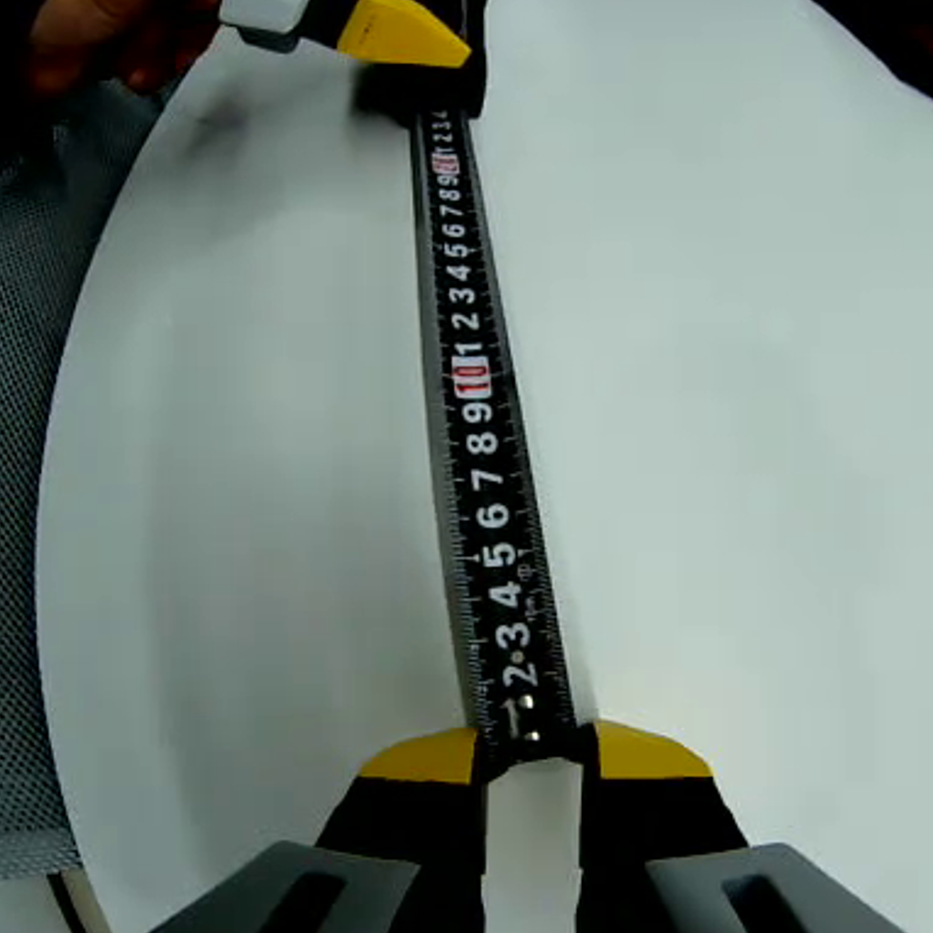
<question>How wide should I open the fingers to get around the tape measure seen at [492, 538]?</question>
<answer>1 in.</answer>
<question>Depth reading at the tape measure seen at [492, 538]?</question>
<answer>5 in.</answer>
